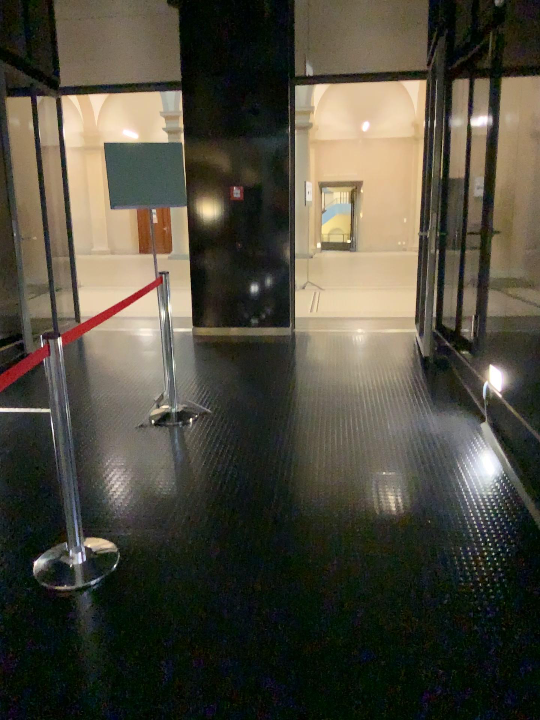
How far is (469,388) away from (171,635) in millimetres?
2680

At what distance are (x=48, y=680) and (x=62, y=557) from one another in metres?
0.63

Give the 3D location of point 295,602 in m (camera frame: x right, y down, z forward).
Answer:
(0.10, 0.95, 2.28)

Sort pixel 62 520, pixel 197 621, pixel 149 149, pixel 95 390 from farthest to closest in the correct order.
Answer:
pixel 95 390, pixel 149 149, pixel 62 520, pixel 197 621

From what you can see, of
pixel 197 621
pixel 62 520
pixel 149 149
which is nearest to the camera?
pixel 197 621

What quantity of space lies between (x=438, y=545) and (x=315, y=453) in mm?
1098

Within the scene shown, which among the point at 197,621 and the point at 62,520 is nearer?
the point at 197,621

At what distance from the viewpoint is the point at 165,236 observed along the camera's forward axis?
3.95 m

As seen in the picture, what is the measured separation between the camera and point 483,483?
312 cm

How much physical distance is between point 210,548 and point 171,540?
0.19 m

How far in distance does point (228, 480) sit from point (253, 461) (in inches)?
9.7

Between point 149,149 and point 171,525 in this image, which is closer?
point 171,525

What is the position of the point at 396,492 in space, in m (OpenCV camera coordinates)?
(0.66, 0.73, 3.10)

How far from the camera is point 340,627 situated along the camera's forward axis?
214 cm

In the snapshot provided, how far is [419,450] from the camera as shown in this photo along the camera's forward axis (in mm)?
3539

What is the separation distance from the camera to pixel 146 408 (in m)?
4.12

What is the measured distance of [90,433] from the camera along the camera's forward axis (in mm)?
3734

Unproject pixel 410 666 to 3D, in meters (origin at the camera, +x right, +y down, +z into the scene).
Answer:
(0.46, 1.03, 1.96)

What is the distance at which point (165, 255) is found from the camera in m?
3.99

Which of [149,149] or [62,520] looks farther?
[149,149]

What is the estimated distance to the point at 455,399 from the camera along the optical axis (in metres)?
4.14

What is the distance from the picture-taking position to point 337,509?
2.94 metres

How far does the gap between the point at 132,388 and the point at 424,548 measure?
7.74ft
